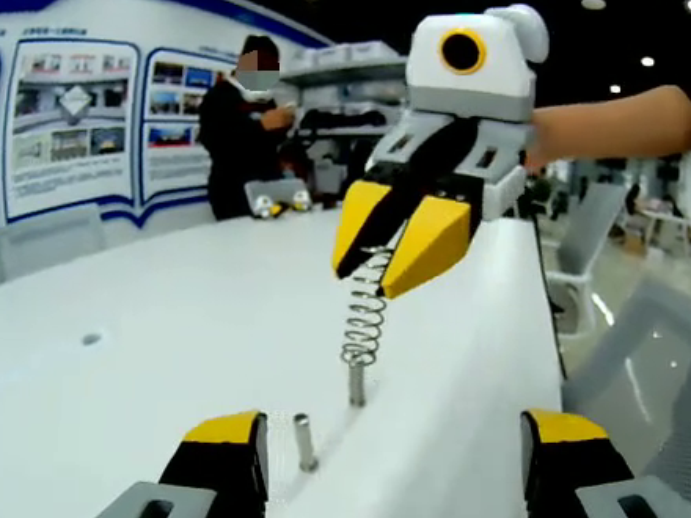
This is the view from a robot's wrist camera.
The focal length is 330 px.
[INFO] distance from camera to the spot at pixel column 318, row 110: 2.553 meters
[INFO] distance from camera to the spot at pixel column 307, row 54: 2.598 meters
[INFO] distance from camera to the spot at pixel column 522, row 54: 0.141 meters
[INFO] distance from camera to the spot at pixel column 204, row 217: 2.512 meters
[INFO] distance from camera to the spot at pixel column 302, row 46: 2.934 meters
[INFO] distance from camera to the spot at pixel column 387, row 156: 0.171 meters
